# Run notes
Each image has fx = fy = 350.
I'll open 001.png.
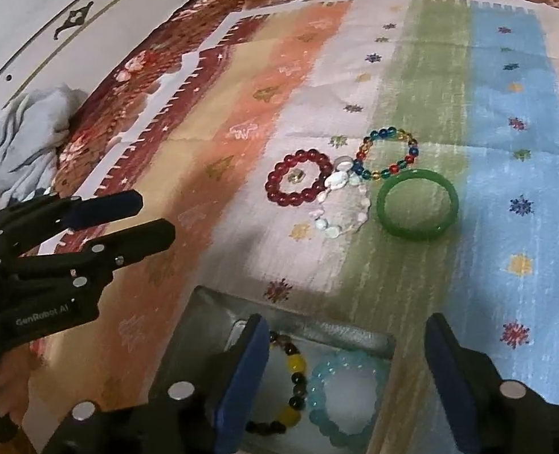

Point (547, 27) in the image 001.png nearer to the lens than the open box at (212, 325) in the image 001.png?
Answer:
no
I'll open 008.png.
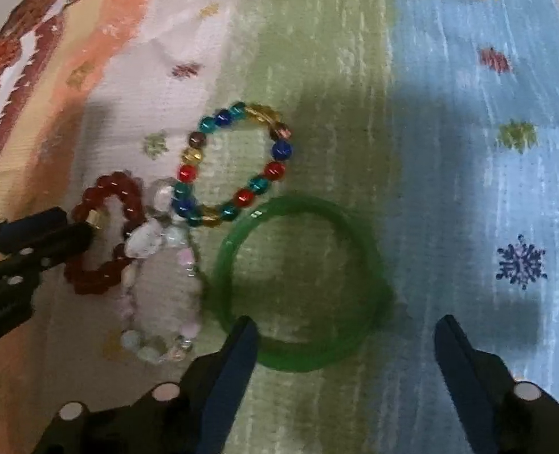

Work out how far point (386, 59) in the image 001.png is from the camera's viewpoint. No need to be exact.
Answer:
Close to 17 inches.
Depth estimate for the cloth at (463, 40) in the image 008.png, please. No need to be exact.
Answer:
The cloth at (463, 40) in the image 008.png sits about 6 inches away.
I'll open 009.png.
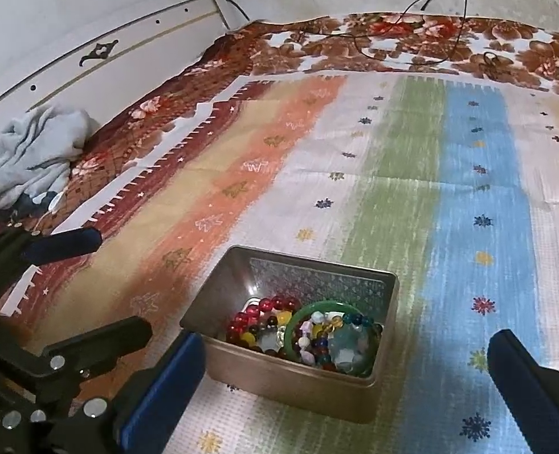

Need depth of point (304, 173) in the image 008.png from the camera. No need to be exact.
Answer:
Somewhere near 6 inches.
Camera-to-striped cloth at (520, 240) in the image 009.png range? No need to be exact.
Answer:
It's about 12 inches away.
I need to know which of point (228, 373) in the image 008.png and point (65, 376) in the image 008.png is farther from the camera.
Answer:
Point (65, 376) in the image 008.png is further away.
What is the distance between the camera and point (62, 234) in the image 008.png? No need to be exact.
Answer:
Point (62, 234) in the image 008.png sits about 7 inches away.
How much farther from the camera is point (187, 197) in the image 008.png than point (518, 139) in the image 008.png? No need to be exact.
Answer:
Approximately 2 inches.
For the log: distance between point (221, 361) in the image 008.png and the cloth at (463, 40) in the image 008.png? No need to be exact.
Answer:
Close to 8 inches.
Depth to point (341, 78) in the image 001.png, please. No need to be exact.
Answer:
Approximately 17 inches.
